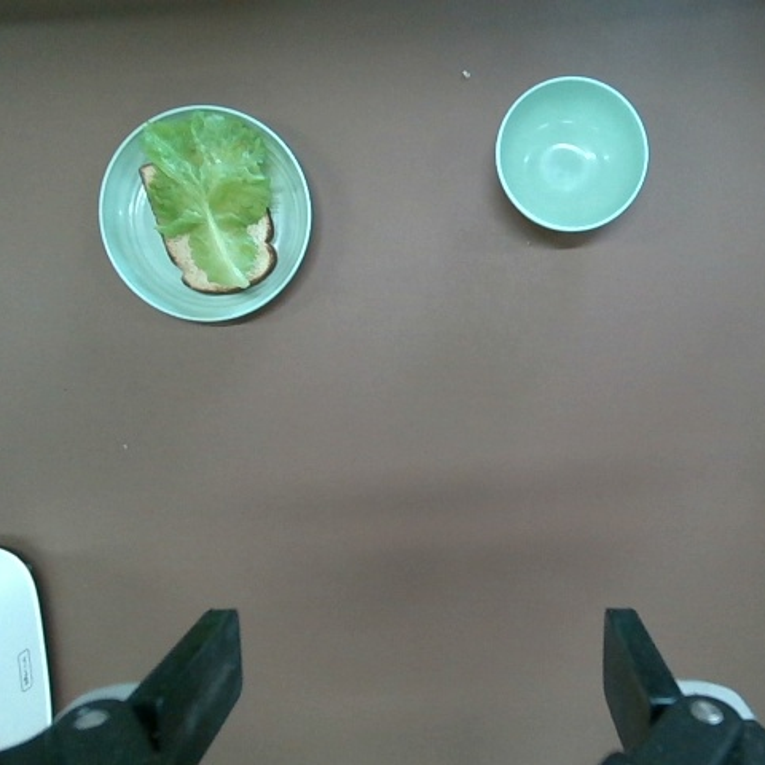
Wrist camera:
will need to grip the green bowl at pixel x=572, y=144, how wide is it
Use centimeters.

13.6 centimetres

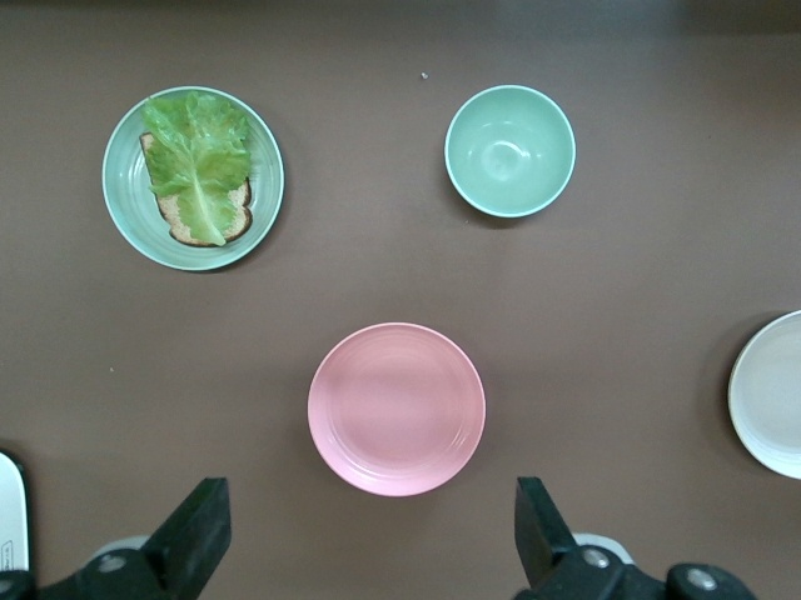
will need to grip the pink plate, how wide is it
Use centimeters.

19.6 centimetres

